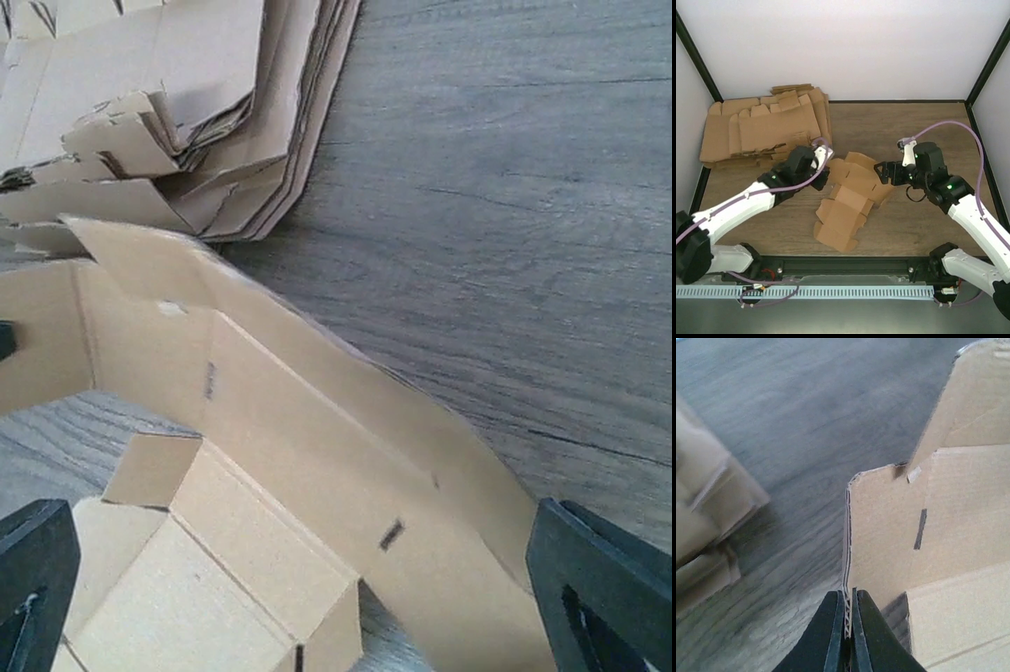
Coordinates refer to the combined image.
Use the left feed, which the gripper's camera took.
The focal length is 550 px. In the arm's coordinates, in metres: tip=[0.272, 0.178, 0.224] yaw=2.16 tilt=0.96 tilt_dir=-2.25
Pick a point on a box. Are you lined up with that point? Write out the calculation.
Box: pixel (311, 420)
Where the gripper would land, going straight down: (443, 573)
Gap right in the picture ≈ -0.040 m
Gap up in the picture ≈ 0.056 m
Picture right, in the arm's axes = (cos(yaw), sin(yaw)) = (cos(2.16), sin(2.16)) = (-0.556, 0.831)
Picture up, in the arm's axes = (-sin(yaw), cos(yaw)) = (-0.831, -0.556)
Move = gap right · picture right + gap up · picture up = -0.040 · (-0.556, 0.831) + 0.056 · (-0.831, -0.556) = (-0.024, -0.064) m
Target = tip + move = (0.272, 0.178) + (-0.024, -0.064) = (0.248, 0.114) m
Distance to move = √((-0.024)² + (-0.064)²) = 0.068 m
Lined up (within 0.02 m)? 0.068 ≥ 0.02, so no
